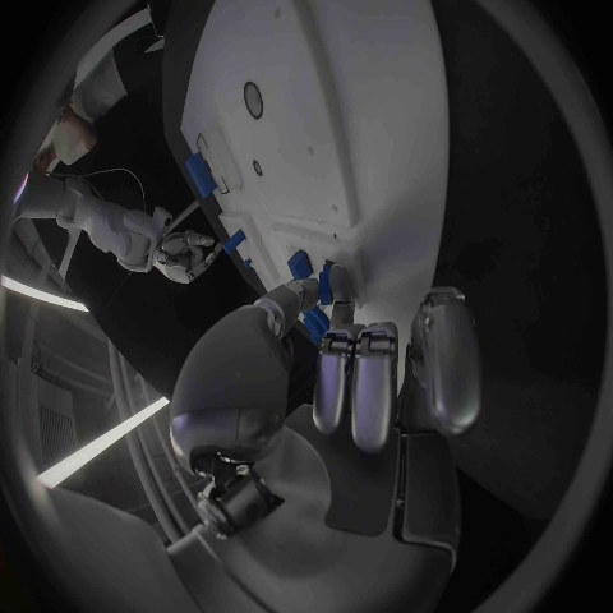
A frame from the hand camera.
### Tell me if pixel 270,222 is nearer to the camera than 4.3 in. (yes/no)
no

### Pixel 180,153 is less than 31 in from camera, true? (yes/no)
yes

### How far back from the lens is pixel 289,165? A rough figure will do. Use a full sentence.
Pixel 289,165 appears at a camera distance of 4 in.

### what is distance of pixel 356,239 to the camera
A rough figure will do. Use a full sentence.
Pixel 356,239 has a depth from the camera of 5 in.

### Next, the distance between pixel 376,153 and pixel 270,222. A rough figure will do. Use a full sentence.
From pixel 376,153 to pixel 270,222 it is 6 in.

